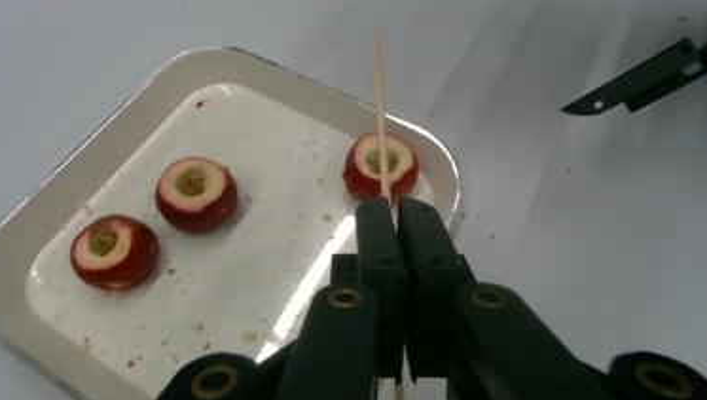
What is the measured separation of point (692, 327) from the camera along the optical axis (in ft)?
0.52

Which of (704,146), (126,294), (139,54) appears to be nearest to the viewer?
(126,294)

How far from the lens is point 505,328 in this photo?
6.1 centimetres

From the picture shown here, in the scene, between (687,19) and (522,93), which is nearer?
(522,93)

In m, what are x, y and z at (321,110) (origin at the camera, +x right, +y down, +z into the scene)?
(-0.015, -0.042, 0.197)

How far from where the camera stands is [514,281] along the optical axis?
16.8 centimetres

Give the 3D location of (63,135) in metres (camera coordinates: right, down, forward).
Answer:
(-0.141, -0.031, 0.198)

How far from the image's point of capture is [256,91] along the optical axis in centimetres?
20.8

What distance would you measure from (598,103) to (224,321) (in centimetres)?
15.8

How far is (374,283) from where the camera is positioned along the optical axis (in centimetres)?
7.6

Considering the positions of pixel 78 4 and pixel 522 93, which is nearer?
pixel 522 93

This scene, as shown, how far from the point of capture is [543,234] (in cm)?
17.8

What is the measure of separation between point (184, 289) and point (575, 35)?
0.796 ft

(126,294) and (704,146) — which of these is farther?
(704,146)

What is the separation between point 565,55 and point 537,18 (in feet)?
0.10

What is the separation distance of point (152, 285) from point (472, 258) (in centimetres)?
13.1

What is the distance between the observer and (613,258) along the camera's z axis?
0.17 meters

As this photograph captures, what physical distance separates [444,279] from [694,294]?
155mm

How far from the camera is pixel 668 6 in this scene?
24.5 centimetres

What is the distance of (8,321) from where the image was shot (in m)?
0.14

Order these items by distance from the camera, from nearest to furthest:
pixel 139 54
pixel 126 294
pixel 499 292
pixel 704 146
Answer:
1. pixel 499 292
2. pixel 126 294
3. pixel 704 146
4. pixel 139 54

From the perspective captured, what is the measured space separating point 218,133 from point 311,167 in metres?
0.05

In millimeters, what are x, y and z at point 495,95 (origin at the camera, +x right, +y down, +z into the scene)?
(73, -54, 213)
